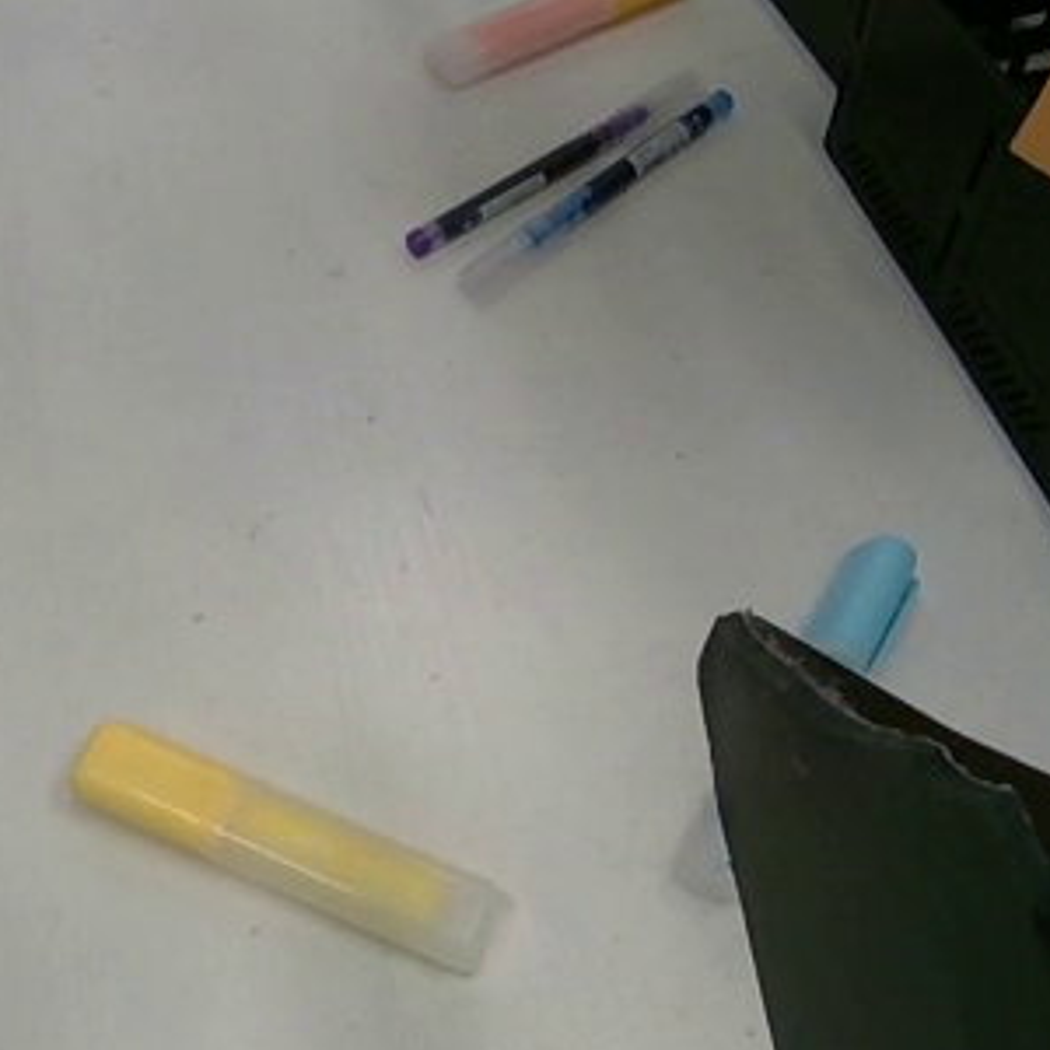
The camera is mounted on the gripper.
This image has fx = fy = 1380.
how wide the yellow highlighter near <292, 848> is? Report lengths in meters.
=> I'd put it at 0.024 m.
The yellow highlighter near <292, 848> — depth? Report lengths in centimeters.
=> It's 34.9 cm away.
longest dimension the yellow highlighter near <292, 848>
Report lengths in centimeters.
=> around 11.8 cm
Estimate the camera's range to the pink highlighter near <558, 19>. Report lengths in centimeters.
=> The camera is 54.7 cm from the pink highlighter near <558, 19>.
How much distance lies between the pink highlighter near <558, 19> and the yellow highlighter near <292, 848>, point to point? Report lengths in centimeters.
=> Roughly 35.6 cm.
